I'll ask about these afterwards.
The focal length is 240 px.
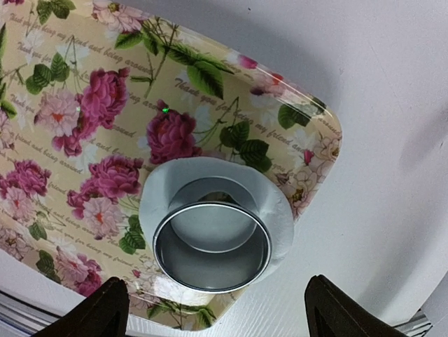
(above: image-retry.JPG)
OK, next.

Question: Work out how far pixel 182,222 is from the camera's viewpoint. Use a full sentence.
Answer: From where the picture was taken, pixel 182,222 is about 15.5 cm away.

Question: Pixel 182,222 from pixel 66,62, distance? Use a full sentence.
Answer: Measured point to point, pixel 182,222 and pixel 66,62 are 12.8 cm apart.

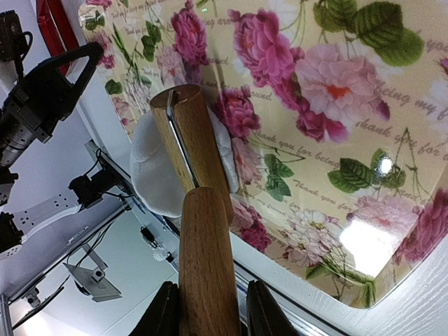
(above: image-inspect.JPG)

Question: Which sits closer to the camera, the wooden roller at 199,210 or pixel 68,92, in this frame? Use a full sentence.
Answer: In the comparison between the wooden roller at 199,210 and pixel 68,92, the closer to the camera is the wooden roller at 199,210.

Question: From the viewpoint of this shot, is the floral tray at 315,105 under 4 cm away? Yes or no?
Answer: No

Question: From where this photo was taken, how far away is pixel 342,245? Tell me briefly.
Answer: The range from the camera to pixel 342,245 is 12.9 cm.

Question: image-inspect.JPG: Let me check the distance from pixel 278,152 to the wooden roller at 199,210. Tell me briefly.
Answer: Pixel 278,152 and the wooden roller at 199,210 are 5.1 cm apart.

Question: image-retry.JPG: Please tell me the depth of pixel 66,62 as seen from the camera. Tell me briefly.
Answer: The depth of pixel 66,62 is 12.0 cm.

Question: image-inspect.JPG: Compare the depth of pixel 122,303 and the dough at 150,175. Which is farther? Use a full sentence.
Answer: Between pixel 122,303 and the dough at 150,175, the greater distance from the camera belongs to pixel 122,303.

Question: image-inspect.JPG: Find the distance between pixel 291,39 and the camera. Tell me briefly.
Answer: Looking through the camera, pixel 291,39 is about 7.9 cm away.

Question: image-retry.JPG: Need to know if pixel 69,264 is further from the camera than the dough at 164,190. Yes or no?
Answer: Yes

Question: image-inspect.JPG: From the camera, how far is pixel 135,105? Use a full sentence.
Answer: From where the picture was taken, pixel 135,105 is about 23.3 cm away.

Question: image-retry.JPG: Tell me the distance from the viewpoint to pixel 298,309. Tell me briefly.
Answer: Looking through the camera, pixel 298,309 is about 21.0 cm away.

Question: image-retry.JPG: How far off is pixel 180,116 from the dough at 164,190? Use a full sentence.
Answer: Going straight from the dough at 164,190 to pixel 180,116 covers 4.6 cm.

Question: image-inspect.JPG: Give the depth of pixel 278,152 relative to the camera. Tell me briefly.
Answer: Measured from the camera, pixel 278,152 is 12.5 cm away.

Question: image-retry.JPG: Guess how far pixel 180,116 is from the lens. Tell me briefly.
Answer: The distance between the lens and pixel 180,116 is 13.7 cm.

